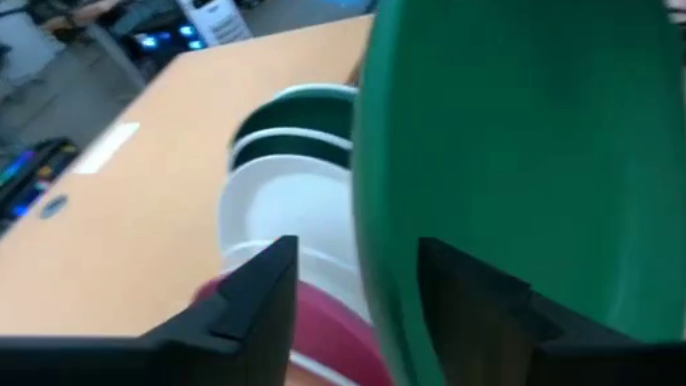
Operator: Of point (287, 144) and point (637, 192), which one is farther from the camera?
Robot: point (287, 144)
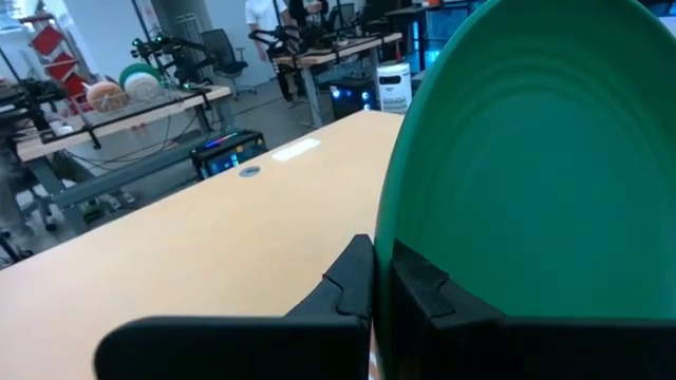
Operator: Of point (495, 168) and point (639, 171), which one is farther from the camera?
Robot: point (639, 171)
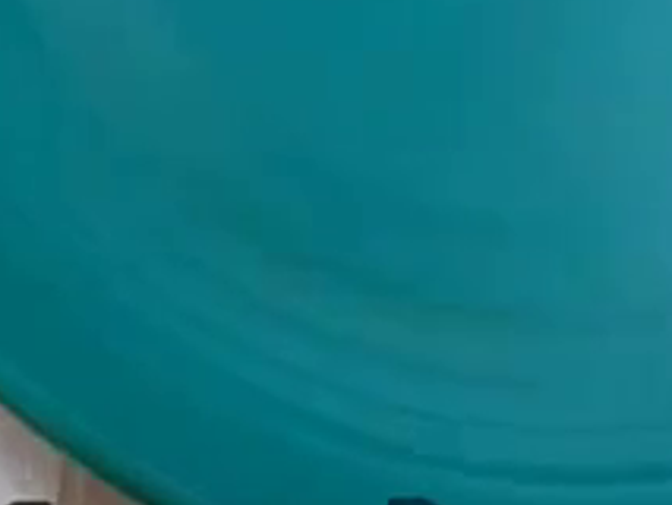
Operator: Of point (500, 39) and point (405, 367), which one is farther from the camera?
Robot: point (500, 39)
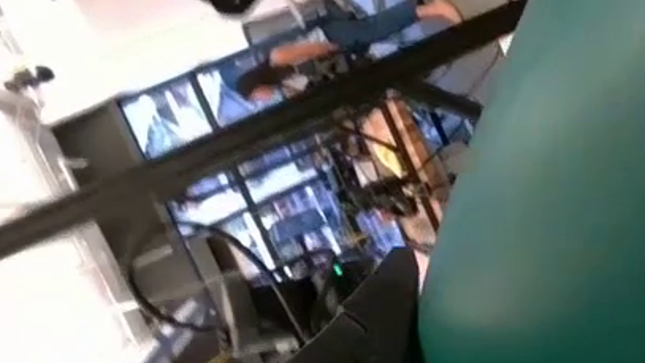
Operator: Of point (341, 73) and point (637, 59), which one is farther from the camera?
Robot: point (341, 73)
